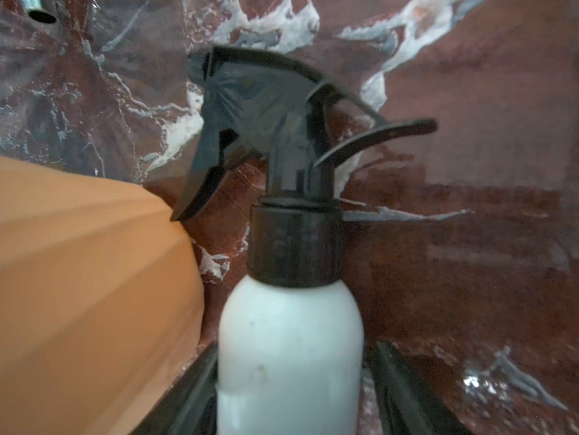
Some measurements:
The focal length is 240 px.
Need to know the nearer one: the surface at (75, 269) or the surface at (367, 243).
surface at (75, 269)

From the camera, how far is the surface at (99, 357), in cm? Just the number.
7

distance from the surface at (556, 154) to the surface at (356, 173), in cm? Just the number.
6

How far into the scene is the surface at (490, 362), counting from the camera, in cm? Just the number.
8

Give me the range from the camera to the surface at (356, 173). (Unit: cm) Just the number.
10

How far away does the surface at (540, 47) sit from the point where this was shot, in cm? Just the number.
7

Report the depth value at the surface at (556, 154). (Unit: cm) Just the number.
7

